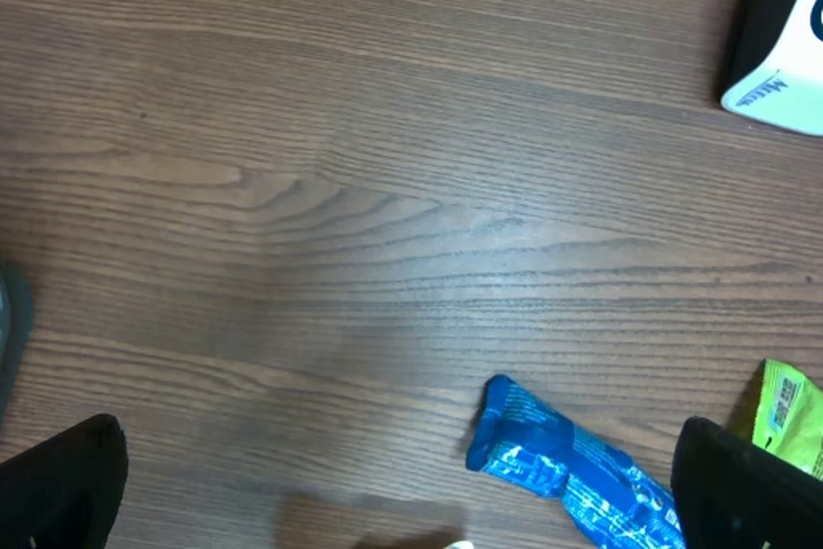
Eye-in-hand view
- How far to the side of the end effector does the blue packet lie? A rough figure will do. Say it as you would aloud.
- Right eight centimetres.
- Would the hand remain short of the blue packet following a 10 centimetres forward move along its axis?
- Yes.
